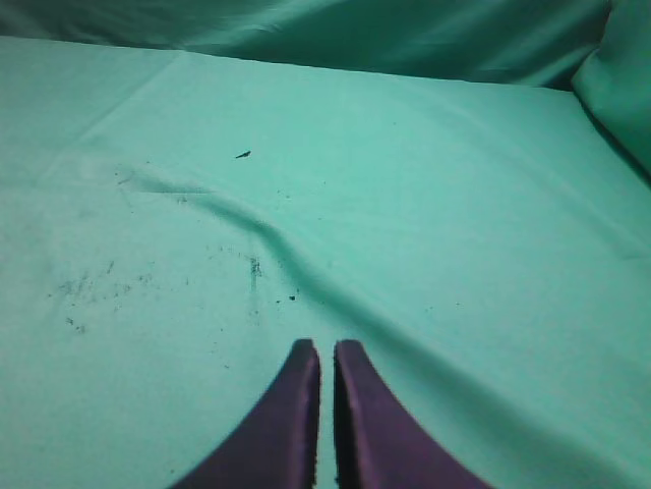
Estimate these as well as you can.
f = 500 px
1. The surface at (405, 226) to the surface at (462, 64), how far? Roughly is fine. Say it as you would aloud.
thirty-seven centimetres
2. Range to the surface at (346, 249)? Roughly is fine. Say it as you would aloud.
thirty-seven centimetres
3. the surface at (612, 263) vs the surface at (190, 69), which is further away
the surface at (190, 69)
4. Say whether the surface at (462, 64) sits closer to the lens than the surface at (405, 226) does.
nope
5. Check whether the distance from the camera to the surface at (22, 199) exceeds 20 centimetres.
yep
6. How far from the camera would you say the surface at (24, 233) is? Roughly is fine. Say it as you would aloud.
thirty-seven centimetres
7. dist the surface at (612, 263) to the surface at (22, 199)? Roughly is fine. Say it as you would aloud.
forty-six centimetres
